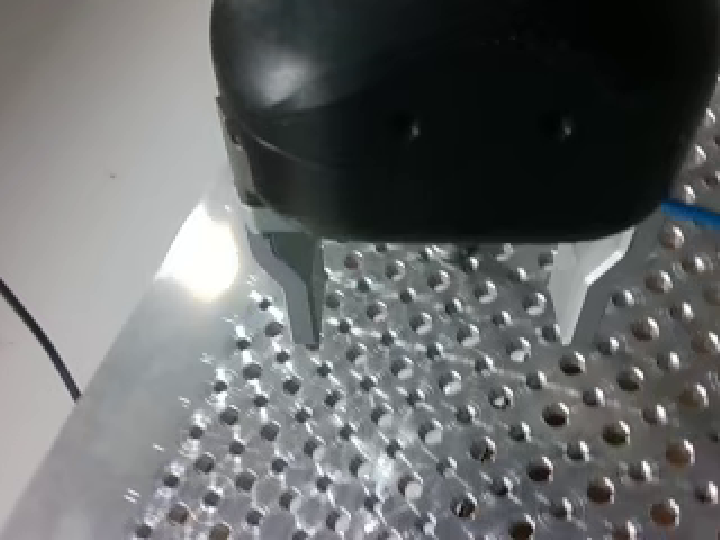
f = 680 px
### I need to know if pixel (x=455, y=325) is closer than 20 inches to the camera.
Yep.

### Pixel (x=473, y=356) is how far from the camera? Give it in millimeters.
256 millimeters.

